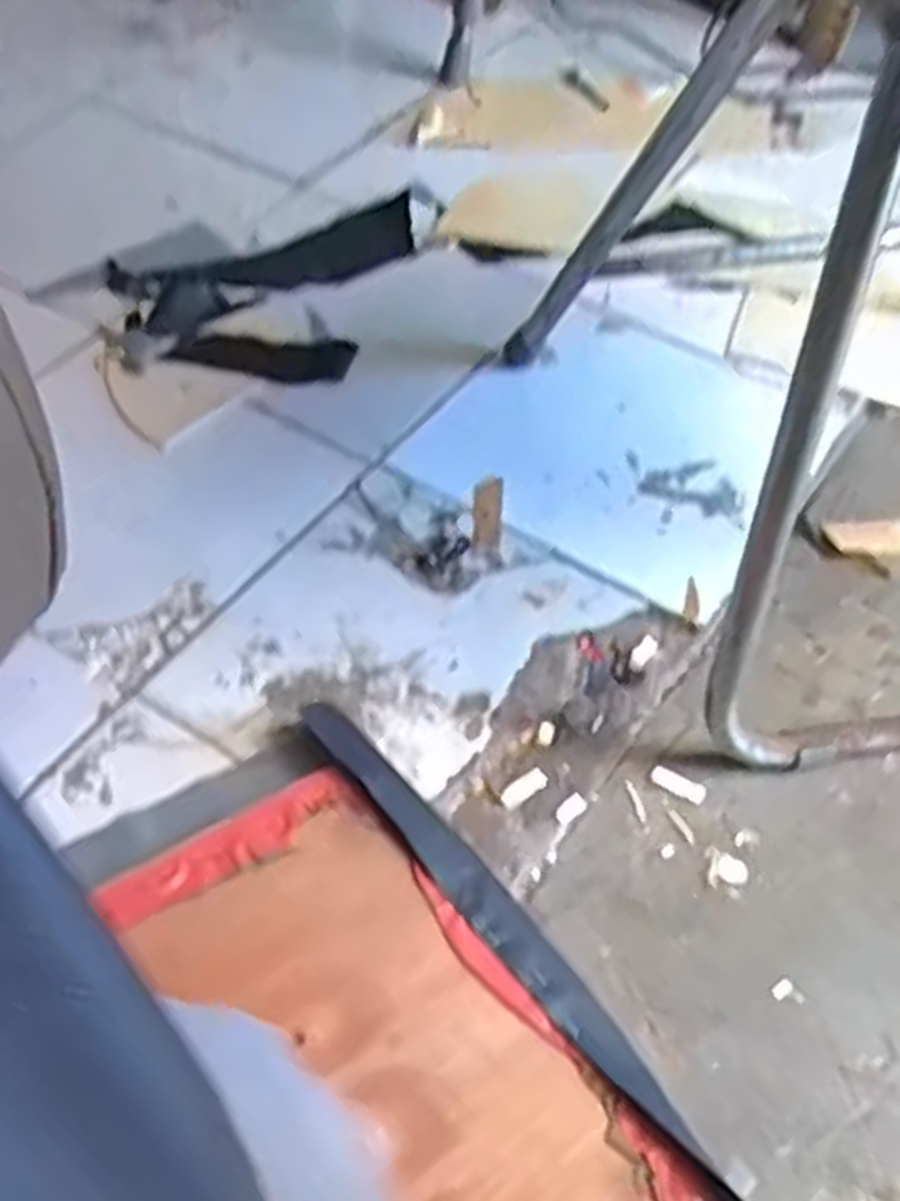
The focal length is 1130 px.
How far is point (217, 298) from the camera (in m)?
1.024
